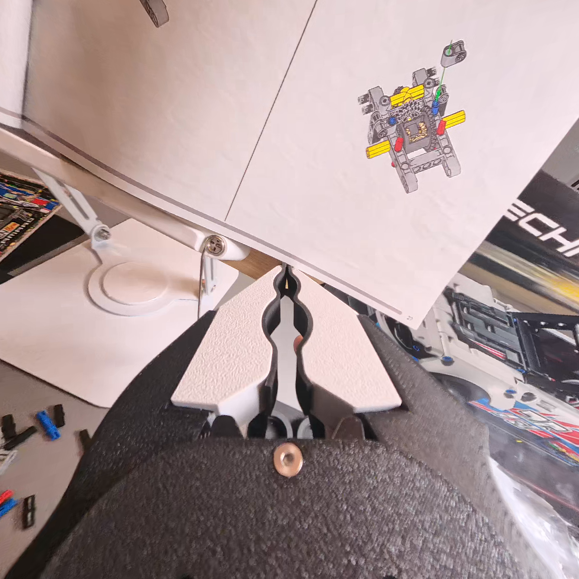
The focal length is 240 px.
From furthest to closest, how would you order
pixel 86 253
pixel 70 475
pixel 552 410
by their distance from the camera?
pixel 86 253, pixel 552 410, pixel 70 475

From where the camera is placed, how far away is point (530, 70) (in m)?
0.116

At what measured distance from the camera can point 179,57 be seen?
10.6 centimetres

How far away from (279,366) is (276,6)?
10.99 inches

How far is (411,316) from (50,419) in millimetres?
272

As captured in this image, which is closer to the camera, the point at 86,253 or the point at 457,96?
the point at 457,96

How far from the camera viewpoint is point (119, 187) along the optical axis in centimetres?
12.2

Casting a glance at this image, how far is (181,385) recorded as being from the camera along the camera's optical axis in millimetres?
68

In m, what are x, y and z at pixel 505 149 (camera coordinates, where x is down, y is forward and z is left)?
(-0.074, 0.128, -0.114)

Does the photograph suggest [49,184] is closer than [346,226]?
No

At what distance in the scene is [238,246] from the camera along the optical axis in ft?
0.454

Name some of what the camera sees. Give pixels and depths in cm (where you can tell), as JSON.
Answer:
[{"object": "stand", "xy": [62, 329], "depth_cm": 22.0}, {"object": "clear plastic bag", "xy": [548, 517]}, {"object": "sticker sheet", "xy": [19, 203], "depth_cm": 28.7}, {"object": "Lego box", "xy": [501, 360], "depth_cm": 23.3}, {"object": "booklet page", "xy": [344, 219], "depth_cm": 13.6}]

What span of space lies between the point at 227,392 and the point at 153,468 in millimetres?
22

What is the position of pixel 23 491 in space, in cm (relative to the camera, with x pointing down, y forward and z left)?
(13.1, 15.7, 17.2)

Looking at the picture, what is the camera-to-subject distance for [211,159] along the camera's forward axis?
12.0 cm

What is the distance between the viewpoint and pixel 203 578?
0.036 meters

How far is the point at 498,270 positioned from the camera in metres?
0.205

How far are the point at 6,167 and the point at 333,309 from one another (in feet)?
1.537
